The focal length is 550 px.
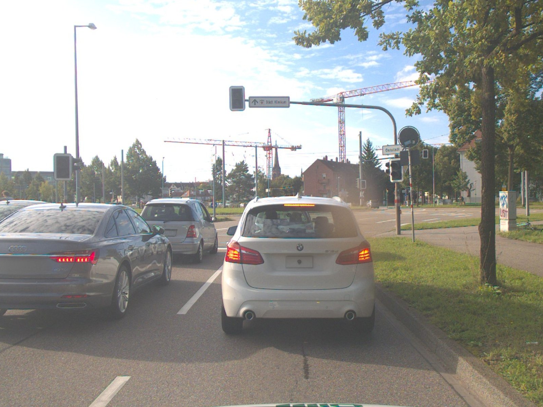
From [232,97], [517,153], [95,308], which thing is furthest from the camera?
[517,153]

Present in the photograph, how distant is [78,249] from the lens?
21.1 ft

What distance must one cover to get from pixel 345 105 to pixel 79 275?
18.7 metres

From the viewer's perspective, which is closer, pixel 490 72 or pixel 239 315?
pixel 239 315

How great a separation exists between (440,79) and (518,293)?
13.5ft

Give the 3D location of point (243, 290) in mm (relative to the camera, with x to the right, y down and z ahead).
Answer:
(-294, 876, 5825)

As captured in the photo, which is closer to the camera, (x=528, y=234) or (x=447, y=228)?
(x=528, y=234)

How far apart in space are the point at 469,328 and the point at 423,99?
480 centimetres

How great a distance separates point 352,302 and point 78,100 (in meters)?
24.2

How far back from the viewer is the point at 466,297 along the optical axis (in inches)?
294

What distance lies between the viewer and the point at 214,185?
38585mm

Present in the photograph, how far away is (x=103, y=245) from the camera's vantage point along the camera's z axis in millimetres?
6862

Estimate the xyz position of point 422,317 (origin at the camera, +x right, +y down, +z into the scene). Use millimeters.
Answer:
(1824, 1318, 6593)

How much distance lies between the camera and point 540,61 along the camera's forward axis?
32.2 feet

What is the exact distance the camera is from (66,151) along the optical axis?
2145cm

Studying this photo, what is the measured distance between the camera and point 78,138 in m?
26.9

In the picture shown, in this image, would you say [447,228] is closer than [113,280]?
No

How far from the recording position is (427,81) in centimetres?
1010

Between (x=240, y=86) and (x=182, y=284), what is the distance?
14111 millimetres

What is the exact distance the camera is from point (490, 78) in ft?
26.4

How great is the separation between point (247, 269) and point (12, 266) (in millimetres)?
2790

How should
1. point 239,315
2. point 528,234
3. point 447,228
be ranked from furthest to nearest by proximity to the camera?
point 447,228 → point 528,234 → point 239,315

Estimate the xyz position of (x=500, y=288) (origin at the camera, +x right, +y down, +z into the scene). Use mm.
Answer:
(3293, 1169, 7781)
